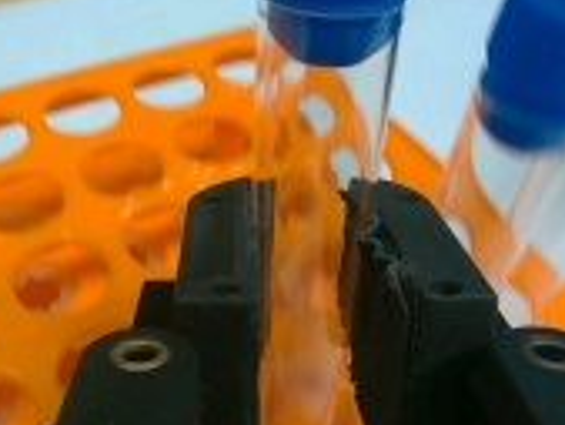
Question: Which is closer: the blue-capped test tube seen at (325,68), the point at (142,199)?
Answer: The closer one is the blue-capped test tube seen at (325,68).

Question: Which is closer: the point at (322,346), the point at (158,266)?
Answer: The closer one is the point at (322,346).

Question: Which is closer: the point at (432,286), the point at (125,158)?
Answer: The closer one is the point at (432,286).

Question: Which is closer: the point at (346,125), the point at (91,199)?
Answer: The closer one is the point at (346,125).

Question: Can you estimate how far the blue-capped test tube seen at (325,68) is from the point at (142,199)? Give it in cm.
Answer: About 9.2 cm.

